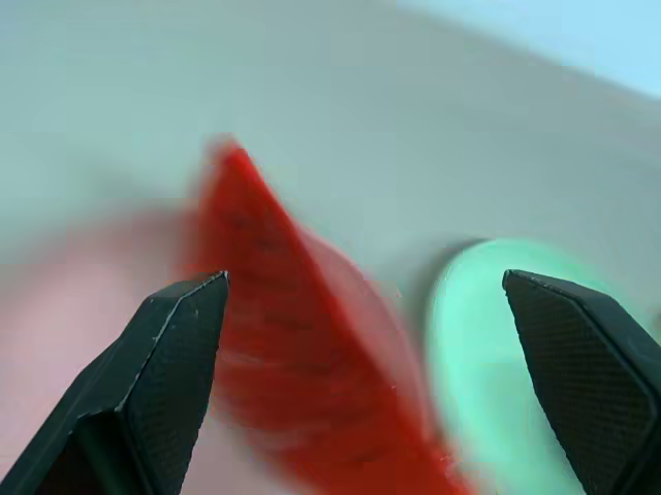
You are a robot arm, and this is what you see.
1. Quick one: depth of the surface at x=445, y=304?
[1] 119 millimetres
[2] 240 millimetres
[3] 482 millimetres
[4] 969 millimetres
[2] 240 millimetres
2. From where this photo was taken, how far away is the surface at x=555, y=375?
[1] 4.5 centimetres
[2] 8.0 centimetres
[2] 8.0 centimetres
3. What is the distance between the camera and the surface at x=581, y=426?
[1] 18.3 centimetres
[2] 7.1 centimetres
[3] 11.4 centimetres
[2] 7.1 centimetres
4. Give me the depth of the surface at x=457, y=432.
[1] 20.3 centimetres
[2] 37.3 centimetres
[1] 20.3 centimetres
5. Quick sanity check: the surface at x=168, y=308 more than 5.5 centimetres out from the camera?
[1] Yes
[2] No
[1] Yes
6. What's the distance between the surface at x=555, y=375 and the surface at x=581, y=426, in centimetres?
1.1 centimetres.
